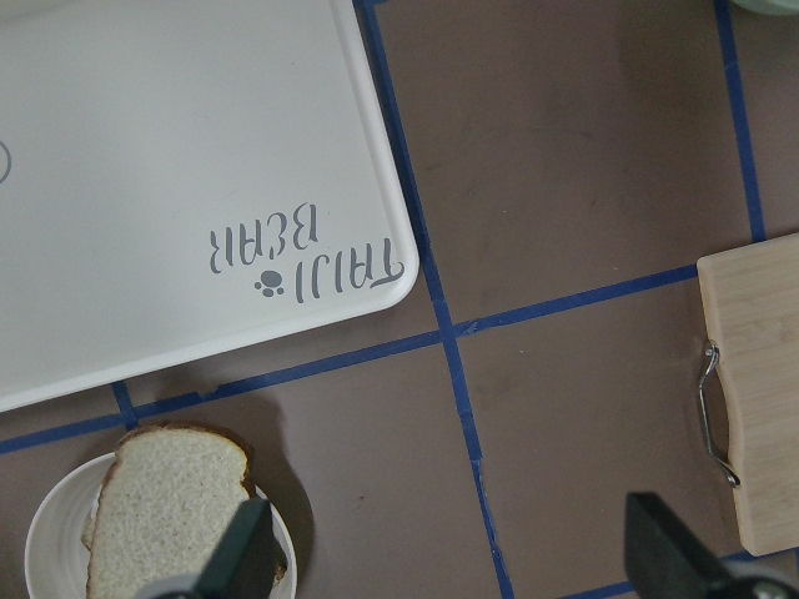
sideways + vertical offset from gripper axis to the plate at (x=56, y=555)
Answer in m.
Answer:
Left by 0.275 meters, then down by 0.162 meters
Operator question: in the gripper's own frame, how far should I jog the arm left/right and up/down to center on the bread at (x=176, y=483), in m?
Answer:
Left by 0.167 meters, then down by 0.089 meters
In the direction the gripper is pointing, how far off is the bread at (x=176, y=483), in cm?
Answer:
~22.9 centimeters
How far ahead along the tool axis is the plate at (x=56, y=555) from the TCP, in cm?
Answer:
~26.4 centimeters
